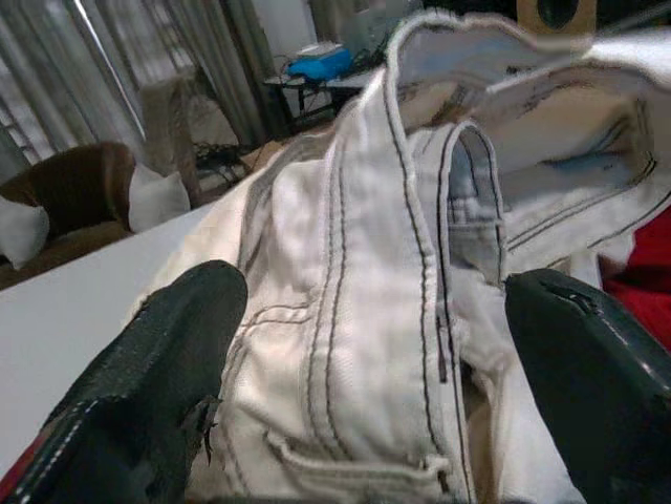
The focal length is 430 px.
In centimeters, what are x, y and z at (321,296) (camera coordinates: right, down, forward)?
(-0.5, 1.3, 13.4)

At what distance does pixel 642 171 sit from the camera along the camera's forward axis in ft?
0.784

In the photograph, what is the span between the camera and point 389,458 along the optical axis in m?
0.103

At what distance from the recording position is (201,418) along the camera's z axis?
78 mm

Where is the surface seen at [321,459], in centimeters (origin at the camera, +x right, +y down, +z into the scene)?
(-0.4, 5.3, 11.2)

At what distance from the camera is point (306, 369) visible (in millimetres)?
116

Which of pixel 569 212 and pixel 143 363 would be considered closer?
pixel 143 363

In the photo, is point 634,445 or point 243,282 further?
point 243,282

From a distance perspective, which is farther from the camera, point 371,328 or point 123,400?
point 371,328

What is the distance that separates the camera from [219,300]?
88mm

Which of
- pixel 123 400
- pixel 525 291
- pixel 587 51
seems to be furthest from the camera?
pixel 587 51

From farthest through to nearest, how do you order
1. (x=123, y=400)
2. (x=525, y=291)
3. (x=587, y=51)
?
1. (x=587, y=51)
2. (x=525, y=291)
3. (x=123, y=400)

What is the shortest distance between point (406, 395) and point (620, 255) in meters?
0.185

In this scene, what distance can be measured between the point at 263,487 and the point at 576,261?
0.611 ft

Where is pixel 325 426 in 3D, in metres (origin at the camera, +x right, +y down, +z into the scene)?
(-0.003, 0.043, 0.107)

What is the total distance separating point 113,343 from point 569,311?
0.254ft

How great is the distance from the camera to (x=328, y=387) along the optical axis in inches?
4.31

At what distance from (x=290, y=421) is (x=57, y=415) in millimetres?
68

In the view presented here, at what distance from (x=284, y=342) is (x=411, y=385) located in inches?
1.79

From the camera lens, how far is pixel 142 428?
0.061 meters

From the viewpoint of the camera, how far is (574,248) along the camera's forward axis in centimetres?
23.7

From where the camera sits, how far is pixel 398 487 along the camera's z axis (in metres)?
0.102
